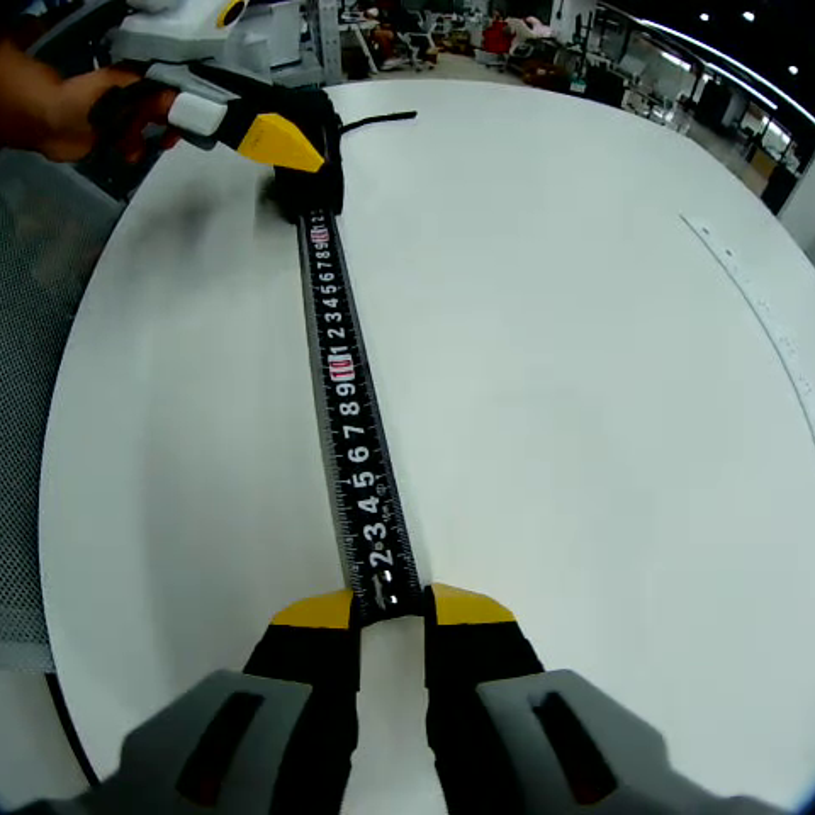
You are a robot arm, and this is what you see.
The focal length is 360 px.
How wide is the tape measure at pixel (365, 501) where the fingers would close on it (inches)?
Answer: 0.9 in
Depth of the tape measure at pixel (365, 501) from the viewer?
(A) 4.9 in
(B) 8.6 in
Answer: (A)
